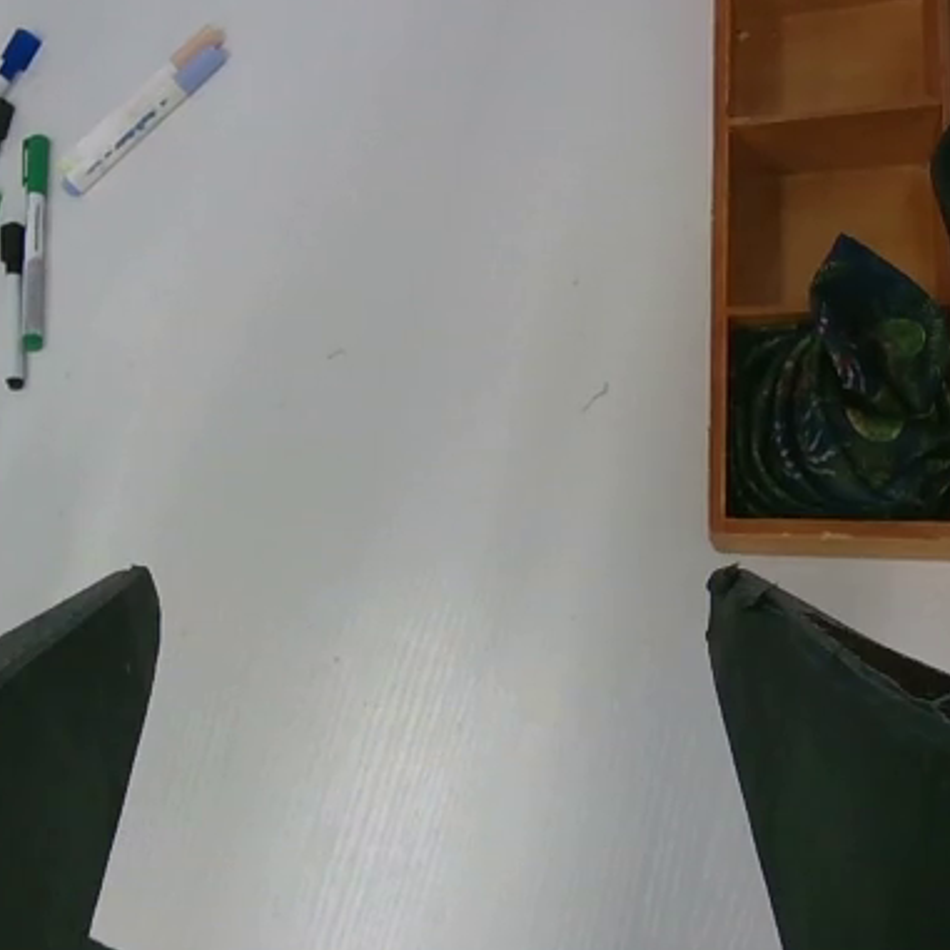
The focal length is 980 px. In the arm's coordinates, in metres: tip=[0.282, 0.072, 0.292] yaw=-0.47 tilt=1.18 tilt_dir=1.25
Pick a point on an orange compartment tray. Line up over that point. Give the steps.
Orange compartment tray: pixel (721, 248)
Spot straight below the gripper: (661, 679)
Gap right in the picture ≈ 0.041 m
Gap up in the picture ≈ 0.165 m
Picture right, in the arm's axes = (cos(yaw), sin(yaw)) = (cos(-0.47), sin(-0.47)) = (0.892, -0.453)
Picture up, in the arm's axes = (-sin(yaw), cos(yaw)) = (0.453, 0.892)
Move = gap right × picture right + gap up × picture up = 0.041 × (0.892, -0.453) + 0.165 × (0.453, 0.892) = (0.111, 0.129) m
New position = tip + move = (0.282, 0.072) + (0.111, 0.129) = (0.393, 0.201) m
Distance to move = √(0.111² + 0.129²) = 0.170 m
Lined up to begin with (within 0.02 m)? 0.170 ≥ 0.02, so no
